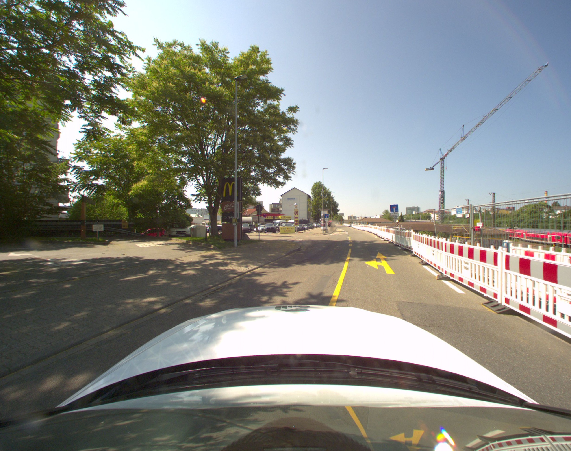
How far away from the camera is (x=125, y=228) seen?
67.9ft

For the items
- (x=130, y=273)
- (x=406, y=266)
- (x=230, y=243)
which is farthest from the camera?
(x=230, y=243)

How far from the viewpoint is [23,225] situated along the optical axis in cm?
1502

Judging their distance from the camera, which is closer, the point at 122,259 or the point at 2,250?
the point at 122,259

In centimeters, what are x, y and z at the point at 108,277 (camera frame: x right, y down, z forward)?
(-506, 147, 597)

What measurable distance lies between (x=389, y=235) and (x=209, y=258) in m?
13.9

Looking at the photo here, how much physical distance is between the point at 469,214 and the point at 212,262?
8.57 m

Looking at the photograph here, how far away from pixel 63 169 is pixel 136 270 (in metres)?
15.9

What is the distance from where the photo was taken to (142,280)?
5.74 m

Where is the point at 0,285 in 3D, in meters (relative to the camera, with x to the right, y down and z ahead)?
(-6.60, 1.38, 4.89)

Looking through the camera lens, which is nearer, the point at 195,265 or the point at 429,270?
the point at 429,270

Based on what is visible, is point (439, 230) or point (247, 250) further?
point (247, 250)

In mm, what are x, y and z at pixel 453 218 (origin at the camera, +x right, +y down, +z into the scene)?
(5328, -185, 6949)

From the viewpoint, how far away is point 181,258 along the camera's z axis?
8.95 metres

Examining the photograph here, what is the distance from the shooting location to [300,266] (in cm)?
806

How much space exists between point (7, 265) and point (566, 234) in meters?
97.6

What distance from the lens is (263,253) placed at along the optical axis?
10788 millimetres

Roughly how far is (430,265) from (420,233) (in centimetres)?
155

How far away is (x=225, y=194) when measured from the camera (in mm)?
14727

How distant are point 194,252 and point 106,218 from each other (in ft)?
74.2

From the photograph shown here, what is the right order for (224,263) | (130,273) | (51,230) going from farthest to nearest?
(51,230), (224,263), (130,273)

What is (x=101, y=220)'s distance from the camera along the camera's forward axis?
24161 millimetres

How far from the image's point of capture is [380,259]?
8906 mm
